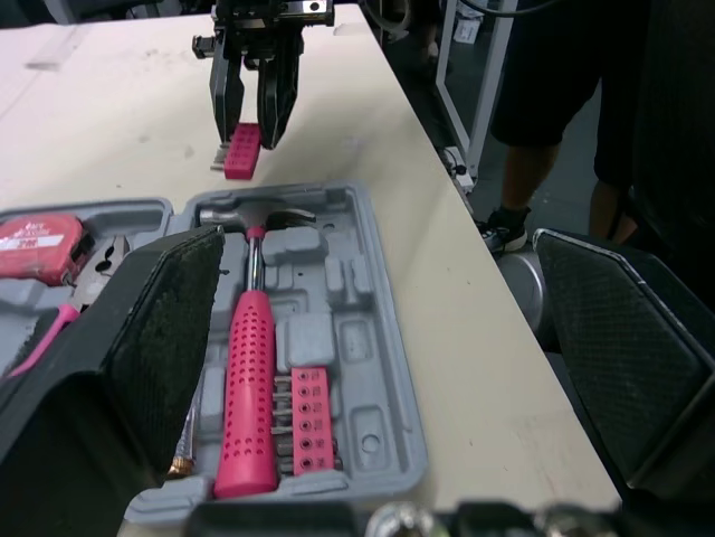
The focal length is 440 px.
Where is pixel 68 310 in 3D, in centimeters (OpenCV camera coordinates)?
(-14.8, 2.2, 22.2)

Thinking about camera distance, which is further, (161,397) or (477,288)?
(477,288)

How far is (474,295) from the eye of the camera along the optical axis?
254mm

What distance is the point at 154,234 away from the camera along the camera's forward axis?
27.6 cm

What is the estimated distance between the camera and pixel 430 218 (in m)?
0.31

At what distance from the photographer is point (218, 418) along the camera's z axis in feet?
0.63

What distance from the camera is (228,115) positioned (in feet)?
0.94

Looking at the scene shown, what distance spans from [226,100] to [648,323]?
27.3cm

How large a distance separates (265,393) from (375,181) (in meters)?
0.20

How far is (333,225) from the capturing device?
294 millimetres

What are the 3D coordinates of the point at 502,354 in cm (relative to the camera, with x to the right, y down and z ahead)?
(7.4, 4.4, 22.4)

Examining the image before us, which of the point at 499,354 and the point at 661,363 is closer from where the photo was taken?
the point at 661,363

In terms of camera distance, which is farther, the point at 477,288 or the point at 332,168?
the point at 332,168

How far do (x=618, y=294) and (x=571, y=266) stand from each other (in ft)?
0.05

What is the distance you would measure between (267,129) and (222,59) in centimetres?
4.8

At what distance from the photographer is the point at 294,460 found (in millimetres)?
171

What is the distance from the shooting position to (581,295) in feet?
0.27

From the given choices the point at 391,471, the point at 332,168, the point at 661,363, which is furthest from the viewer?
the point at 332,168

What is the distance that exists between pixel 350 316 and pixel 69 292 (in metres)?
0.16

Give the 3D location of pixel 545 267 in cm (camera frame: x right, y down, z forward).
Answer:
(4.2, 0.0, 9.8)

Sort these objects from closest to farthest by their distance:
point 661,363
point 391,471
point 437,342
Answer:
point 661,363, point 391,471, point 437,342

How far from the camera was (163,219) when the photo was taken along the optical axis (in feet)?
0.90

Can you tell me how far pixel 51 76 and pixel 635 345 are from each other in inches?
26.59
